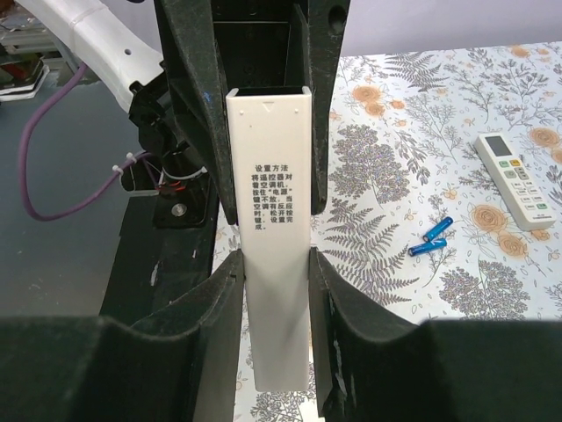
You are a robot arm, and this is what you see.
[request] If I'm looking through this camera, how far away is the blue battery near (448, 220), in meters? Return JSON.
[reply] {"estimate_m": 0.407}
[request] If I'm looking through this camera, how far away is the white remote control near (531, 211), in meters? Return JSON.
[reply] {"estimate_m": 0.394}
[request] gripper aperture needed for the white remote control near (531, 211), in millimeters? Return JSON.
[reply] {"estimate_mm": 38}
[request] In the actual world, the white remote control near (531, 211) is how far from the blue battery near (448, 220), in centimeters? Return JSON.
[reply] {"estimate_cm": 9.3}
